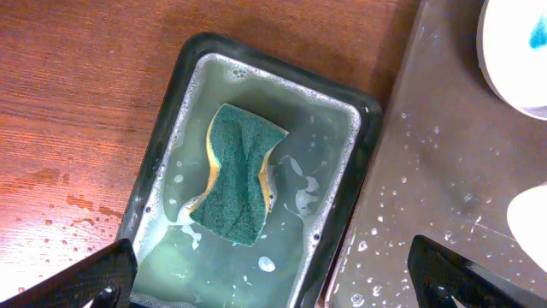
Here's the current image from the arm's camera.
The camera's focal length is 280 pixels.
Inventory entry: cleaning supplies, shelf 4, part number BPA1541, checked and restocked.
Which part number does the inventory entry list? BPA1541
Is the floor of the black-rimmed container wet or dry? It is wet, with drops and small puddles of water on it.
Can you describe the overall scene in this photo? A green and yellow sponge-like pad lies in a black-rimmed tray, seen from above. Reddish-brown wood is on the left, and a grey-brown surface with partly visible white round items is on the right. Dark gripper fingers show at the bottom corners.
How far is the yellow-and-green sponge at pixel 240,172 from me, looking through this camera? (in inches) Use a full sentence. The image puts the yellow-and-green sponge at pixel 240,172 at a depth of 9.8 inches.
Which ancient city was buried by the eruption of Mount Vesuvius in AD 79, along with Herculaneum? Pompeii
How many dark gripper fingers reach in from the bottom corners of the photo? Two
